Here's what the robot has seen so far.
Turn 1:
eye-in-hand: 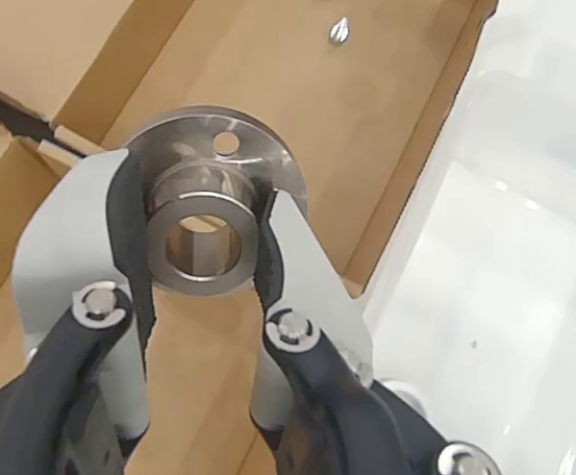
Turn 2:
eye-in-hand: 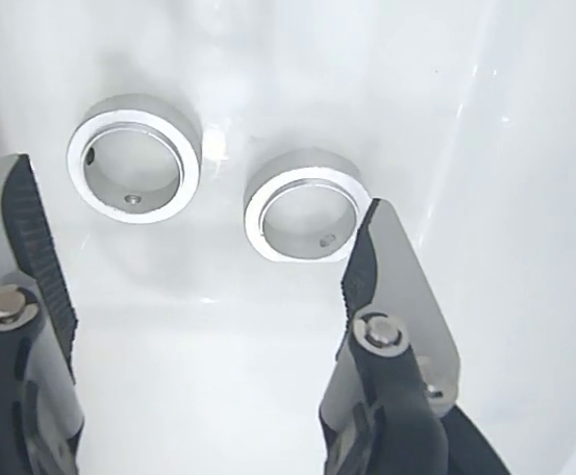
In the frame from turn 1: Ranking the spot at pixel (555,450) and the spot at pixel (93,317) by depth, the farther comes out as the spot at pixel (555,450).
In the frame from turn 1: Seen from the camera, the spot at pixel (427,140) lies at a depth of 32.2 cm.
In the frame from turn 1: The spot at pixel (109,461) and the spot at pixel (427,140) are 27.9 cm apart.
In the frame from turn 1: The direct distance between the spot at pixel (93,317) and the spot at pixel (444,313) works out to 32.1 cm.
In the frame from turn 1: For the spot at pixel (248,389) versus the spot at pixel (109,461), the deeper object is the spot at pixel (248,389).
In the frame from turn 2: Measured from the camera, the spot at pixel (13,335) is 7.9 cm away.
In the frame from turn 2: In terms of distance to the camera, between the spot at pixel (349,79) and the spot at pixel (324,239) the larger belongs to the spot at pixel (324,239).
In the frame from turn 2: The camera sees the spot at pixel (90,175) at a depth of 18.4 cm.
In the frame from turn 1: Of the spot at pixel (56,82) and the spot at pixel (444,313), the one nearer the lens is the spot at pixel (56,82).
